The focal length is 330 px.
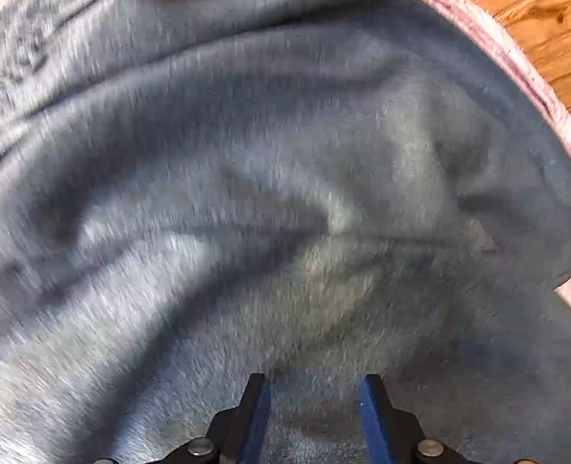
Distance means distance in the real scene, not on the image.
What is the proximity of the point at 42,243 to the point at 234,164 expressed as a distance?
0.298 feet

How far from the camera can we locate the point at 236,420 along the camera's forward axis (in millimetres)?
81

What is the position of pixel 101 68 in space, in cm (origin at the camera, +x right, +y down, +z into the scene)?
(-8.8, -8.3, 13.0)

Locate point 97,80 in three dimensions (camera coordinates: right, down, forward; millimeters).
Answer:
(-89, -76, 129)

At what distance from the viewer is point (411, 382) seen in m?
0.147

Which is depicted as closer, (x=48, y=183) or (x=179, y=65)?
(x=48, y=183)

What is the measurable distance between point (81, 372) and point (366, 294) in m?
0.132

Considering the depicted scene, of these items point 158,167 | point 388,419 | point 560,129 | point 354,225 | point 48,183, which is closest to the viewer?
point 388,419

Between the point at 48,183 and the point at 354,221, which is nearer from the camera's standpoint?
the point at 48,183

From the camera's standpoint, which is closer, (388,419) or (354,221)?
(388,419)

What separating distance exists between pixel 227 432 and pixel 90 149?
0.121m

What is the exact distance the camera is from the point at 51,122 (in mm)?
115

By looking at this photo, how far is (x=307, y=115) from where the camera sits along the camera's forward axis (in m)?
0.170

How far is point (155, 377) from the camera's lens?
113 mm

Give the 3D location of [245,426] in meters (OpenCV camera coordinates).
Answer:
(-0.012, 0.051, 0.078)

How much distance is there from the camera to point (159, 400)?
0.110 meters

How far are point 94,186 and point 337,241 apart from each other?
0.114 meters

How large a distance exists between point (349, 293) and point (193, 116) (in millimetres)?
111

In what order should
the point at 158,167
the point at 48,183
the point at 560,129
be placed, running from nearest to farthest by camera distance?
the point at 48,183
the point at 158,167
the point at 560,129

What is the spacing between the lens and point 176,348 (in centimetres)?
12.0

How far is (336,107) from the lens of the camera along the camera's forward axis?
0.588 ft

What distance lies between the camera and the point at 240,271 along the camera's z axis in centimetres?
13.7

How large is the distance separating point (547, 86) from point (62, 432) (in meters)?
0.643
